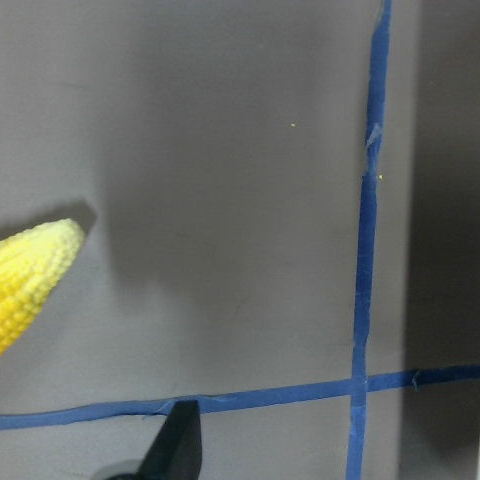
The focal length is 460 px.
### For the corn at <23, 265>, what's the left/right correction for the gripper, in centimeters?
12.3 to the left

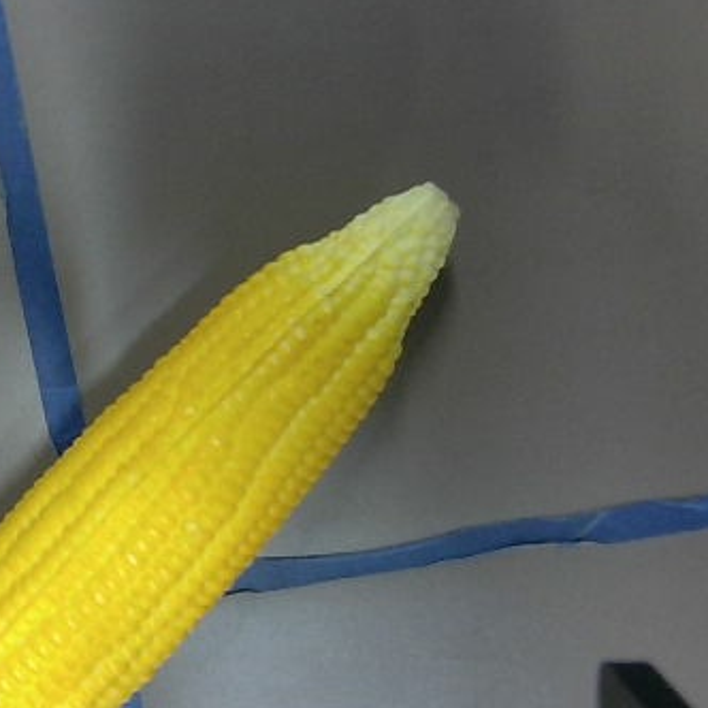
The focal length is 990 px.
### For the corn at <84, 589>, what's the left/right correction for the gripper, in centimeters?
4.1 to the left

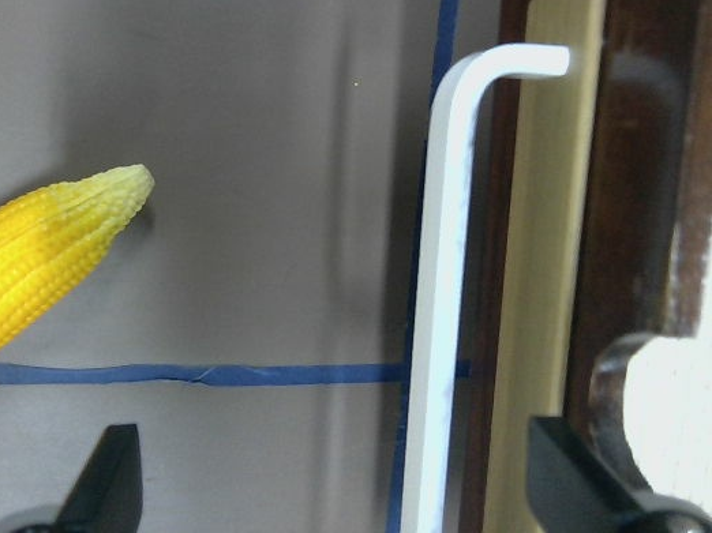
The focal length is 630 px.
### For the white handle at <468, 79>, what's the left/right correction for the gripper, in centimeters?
3.5 to the right

